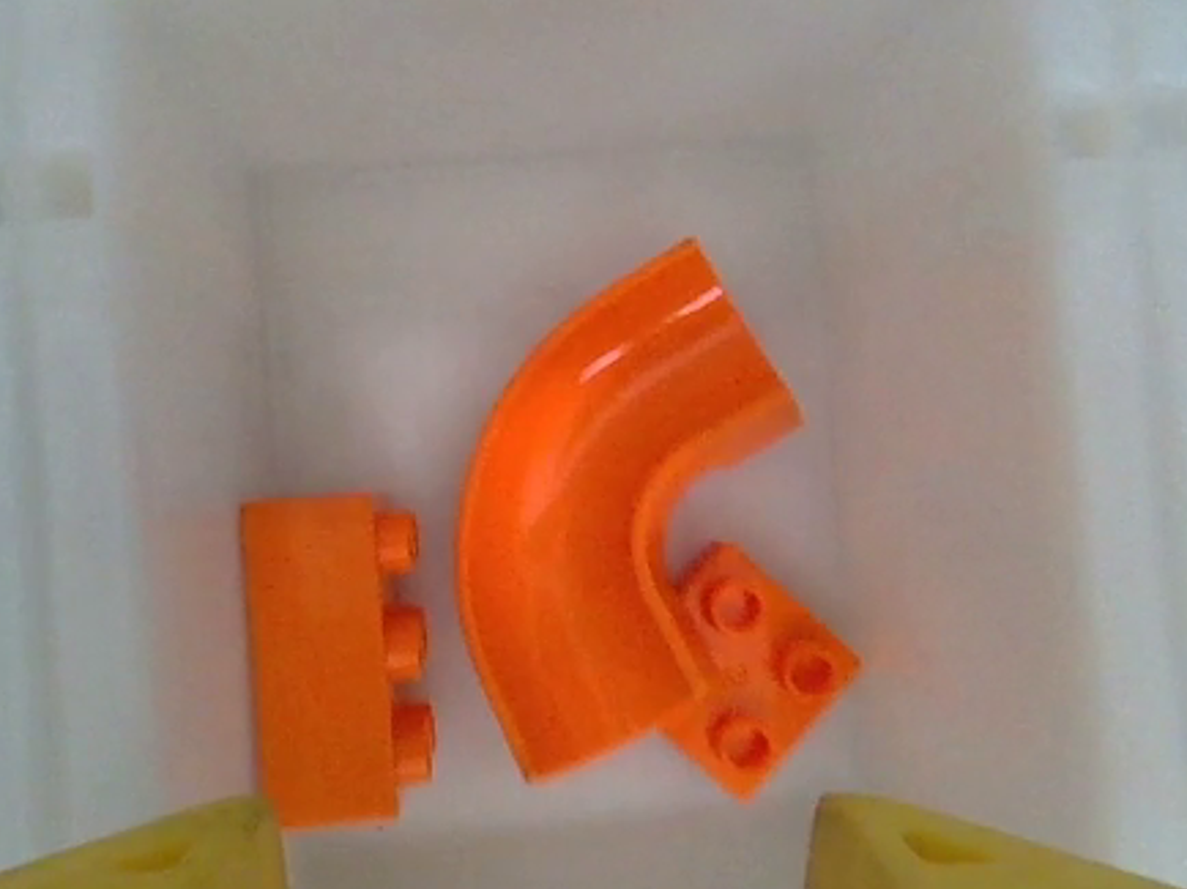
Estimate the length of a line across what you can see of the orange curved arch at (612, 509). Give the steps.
Physical size ≈ 7.8 cm
Edge pixels: (522, 768), (702, 254)
Apparent size = √((702 − 522)² + (768 − 254)²) = 545 px
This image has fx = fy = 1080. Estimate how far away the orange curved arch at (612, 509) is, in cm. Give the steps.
Depth = focal length × physical size / apparent size = 1080 × 7.8 / 545 = 15.5 cm
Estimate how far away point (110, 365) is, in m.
0.110
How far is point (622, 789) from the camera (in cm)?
18.6
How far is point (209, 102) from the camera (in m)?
0.142
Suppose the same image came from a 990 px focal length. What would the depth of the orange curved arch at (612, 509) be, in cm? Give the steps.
Depth = focal length × physical size / apparent size = 990 × 7.8 / 545 = 14.2 cm
